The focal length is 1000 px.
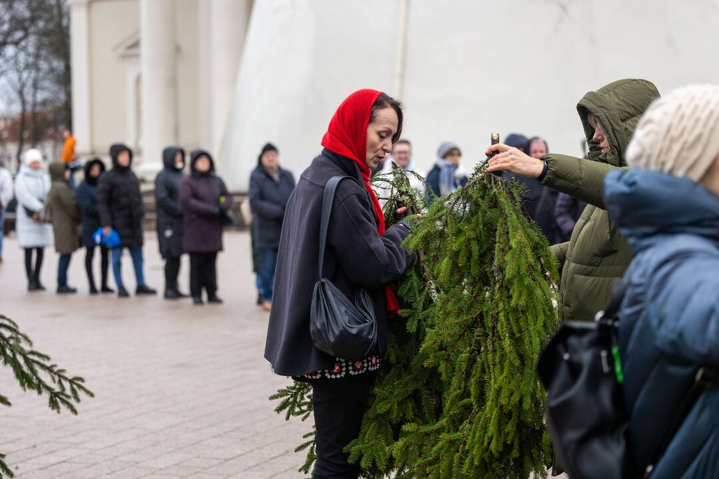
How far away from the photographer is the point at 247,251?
742 inches

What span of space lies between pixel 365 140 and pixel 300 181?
27cm

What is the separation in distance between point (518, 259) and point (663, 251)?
119cm

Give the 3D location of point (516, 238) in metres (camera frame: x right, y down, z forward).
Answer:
(0.49, 0.00, 3.10)

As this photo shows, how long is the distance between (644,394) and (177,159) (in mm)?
10660

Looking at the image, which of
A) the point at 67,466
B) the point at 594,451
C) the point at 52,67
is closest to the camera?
the point at 594,451

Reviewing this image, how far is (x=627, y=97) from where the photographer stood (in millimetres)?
3459

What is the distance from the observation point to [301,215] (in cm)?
341

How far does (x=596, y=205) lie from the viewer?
331cm

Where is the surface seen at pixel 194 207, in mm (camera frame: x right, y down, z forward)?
(-1864, -364, 11242)

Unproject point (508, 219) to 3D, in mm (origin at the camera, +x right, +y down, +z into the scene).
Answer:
(470, -64, 3139)

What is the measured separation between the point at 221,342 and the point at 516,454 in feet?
19.5

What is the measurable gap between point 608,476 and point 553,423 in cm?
15

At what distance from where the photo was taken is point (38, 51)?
4416 cm

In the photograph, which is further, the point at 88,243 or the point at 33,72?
the point at 33,72

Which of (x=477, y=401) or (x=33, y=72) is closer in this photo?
(x=477, y=401)

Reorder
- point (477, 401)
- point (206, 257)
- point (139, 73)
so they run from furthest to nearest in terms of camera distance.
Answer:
1. point (139, 73)
2. point (206, 257)
3. point (477, 401)

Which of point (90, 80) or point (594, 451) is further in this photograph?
point (90, 80)

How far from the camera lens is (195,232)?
11.3 metres

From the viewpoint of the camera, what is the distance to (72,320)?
33.8 ft

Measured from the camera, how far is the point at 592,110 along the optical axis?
3424 millimetres

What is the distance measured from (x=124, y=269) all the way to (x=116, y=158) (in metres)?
4.30

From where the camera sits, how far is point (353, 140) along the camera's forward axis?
3.47m
